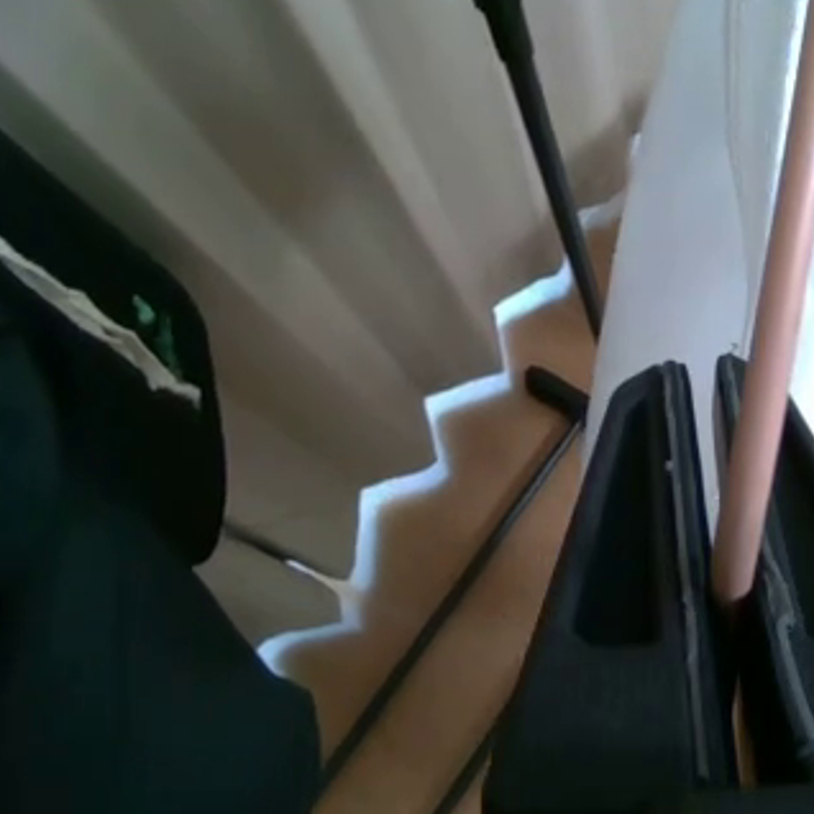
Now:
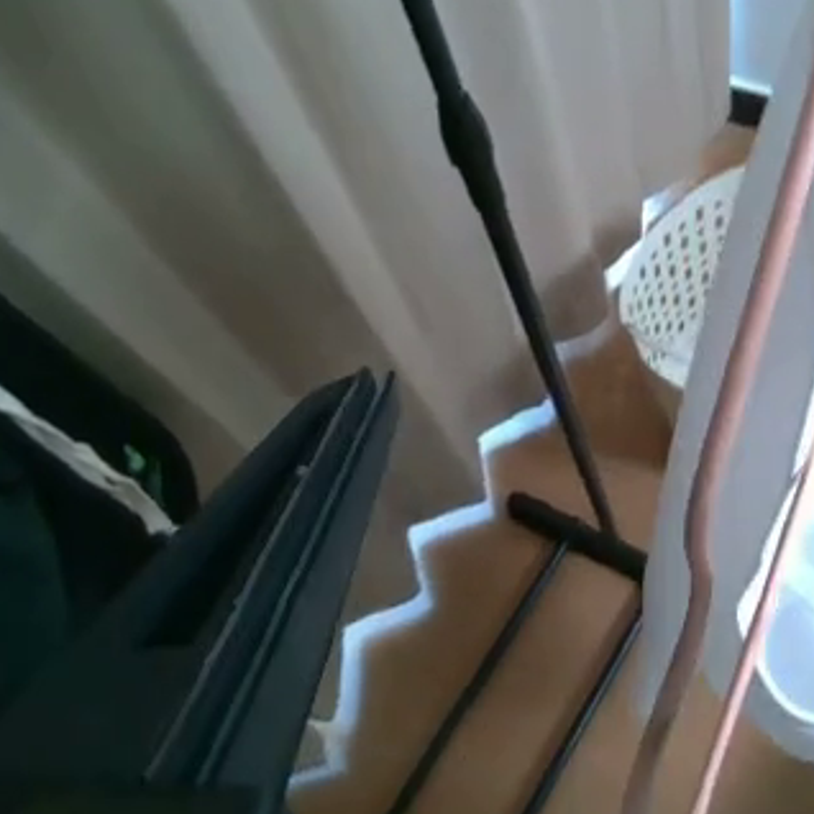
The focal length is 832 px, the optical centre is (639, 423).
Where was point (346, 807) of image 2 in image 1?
[357, 661]
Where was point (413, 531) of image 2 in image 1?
[430, 400]
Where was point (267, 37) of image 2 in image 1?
out of view
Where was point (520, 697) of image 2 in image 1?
[529, 569]
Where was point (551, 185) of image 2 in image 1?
[586, 43]
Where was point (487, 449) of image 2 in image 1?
[504, 319]
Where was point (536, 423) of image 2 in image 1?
[552, 294]
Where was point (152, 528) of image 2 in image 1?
[154, 384]
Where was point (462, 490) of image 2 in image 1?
[480, 360]
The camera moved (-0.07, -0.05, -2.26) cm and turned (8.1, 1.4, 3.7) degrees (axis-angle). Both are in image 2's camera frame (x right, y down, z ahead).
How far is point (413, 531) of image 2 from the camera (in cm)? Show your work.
Same point in image 1: (430, 400)
Lens distortion: small
With the camera's turn undone = (430, 400) rotated by (-8.1, -1.4, -3.7) degrees = (409, 533)
Parallax in x = 409 - 413 = -4 px, too small to triangulate
Depth ≈ 129.7 cm
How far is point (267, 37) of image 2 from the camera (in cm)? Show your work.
Same point in image 1: out of view, so can't triangulate
Depth ≈ 72.9 cm
